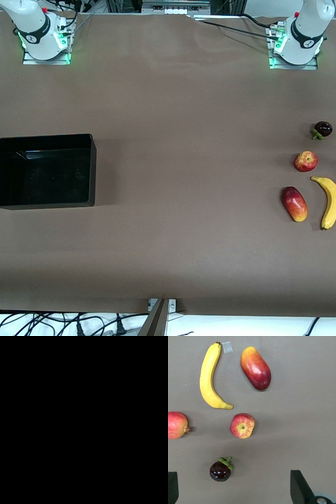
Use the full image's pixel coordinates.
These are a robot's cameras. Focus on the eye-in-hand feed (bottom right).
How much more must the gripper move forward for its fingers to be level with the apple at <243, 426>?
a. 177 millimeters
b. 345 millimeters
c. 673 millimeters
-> b
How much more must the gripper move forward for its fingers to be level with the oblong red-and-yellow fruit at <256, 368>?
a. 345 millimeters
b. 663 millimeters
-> a
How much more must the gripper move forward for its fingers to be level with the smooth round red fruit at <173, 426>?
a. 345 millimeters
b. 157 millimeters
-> a
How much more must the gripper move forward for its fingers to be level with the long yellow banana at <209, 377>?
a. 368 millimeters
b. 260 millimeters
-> a
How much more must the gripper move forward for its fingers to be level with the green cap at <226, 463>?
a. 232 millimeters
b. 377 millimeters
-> b
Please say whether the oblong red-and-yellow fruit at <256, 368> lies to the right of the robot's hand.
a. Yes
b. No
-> a
